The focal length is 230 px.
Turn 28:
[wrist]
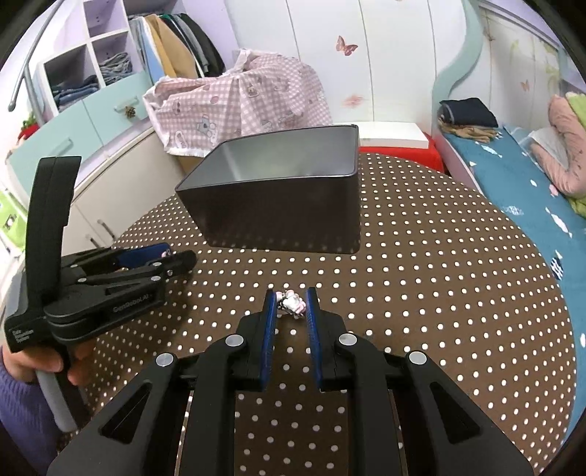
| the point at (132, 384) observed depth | 4.9 cm |
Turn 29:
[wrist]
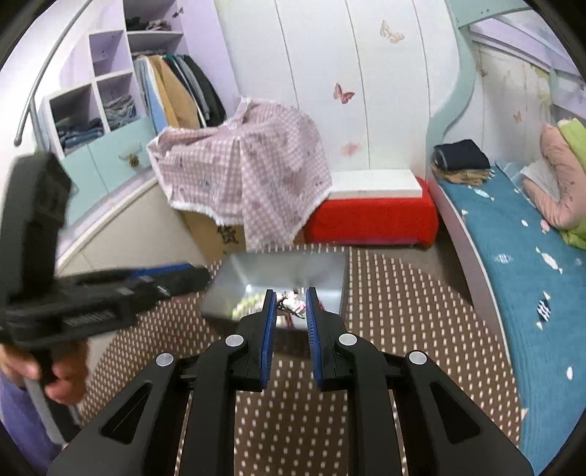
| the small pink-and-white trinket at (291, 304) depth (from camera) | 23.4 cm |
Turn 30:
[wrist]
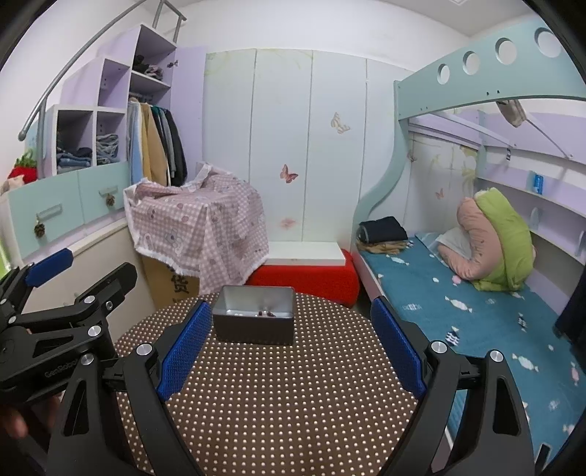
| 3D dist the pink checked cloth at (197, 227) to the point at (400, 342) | 90.2 cm |
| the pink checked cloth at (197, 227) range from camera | 87.1 cm |
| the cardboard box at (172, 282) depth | 103.2 cm |
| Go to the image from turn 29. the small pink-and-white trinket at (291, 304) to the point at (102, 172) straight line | 93.1 cm |
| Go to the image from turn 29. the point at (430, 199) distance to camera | 102.4 cm |
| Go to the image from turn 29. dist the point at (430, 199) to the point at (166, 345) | 125.4 cm |
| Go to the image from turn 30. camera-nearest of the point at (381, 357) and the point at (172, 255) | the point at (381, 357) |
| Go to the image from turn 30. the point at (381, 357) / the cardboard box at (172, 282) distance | 102.3 cm |
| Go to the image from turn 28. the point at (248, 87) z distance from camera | 59.3 cm |
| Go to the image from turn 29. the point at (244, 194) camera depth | 73.3 cm |
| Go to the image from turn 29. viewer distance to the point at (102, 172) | 65.1 cm |
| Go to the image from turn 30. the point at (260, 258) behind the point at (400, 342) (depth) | 133.6 cm |
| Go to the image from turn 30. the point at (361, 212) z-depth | 160.6 cm |
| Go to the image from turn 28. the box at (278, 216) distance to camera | 15.9 cm |
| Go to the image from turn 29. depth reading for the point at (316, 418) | 16.3 cm |
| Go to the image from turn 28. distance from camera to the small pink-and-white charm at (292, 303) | 12.5 cm |
